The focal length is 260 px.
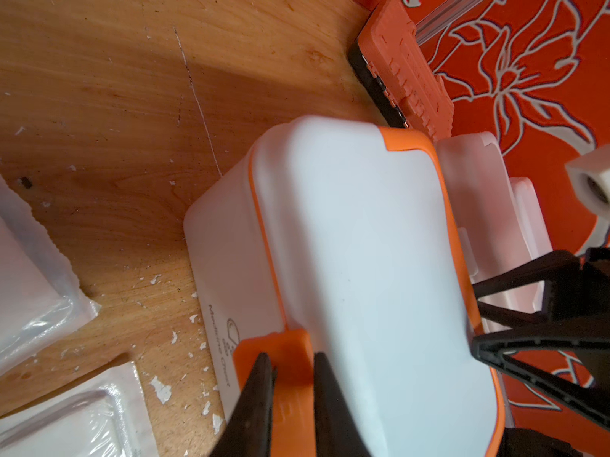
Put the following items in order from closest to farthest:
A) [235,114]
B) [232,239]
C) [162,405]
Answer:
[232,239], [162,405], [235,114]

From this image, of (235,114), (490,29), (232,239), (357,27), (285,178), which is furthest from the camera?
(490,29)

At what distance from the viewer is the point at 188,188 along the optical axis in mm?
219

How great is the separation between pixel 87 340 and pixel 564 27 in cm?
82.0

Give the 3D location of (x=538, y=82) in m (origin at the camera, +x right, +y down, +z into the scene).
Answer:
(0.465, -0.273, 0.523)

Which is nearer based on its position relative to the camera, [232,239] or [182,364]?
[232,239]

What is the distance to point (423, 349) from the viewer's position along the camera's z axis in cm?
13.4

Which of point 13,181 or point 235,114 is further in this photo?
point 235,114

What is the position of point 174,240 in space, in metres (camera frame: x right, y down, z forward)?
(-0.107, 0.009, 0.204)

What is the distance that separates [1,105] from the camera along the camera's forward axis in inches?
5.88

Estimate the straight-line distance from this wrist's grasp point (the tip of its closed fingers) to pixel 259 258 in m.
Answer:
0.045

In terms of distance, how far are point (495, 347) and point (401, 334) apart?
8.2 cm

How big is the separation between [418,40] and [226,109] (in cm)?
64.4

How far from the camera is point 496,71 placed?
22.40 inches

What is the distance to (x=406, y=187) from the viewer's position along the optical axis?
6.01 inches

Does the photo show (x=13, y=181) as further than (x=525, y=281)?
No

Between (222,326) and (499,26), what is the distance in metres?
0.764

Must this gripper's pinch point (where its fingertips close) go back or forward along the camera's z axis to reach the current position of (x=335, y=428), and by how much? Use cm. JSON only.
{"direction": "back", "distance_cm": 3.2}

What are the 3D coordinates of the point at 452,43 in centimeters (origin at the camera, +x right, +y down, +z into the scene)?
(35.2, -41.6, 61.9)

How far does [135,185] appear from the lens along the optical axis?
19.2cm

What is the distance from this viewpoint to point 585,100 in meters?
0.484

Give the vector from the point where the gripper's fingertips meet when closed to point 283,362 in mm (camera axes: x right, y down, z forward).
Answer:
(-4, -1, 1)

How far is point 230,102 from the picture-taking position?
0.858ft

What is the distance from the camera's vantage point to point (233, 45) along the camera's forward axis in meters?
0.275

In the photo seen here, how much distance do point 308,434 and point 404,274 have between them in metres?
0.080

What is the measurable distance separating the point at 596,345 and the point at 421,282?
0.087 m

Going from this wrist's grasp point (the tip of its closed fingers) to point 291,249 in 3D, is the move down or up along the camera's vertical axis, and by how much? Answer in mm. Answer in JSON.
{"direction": "up", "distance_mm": 40}
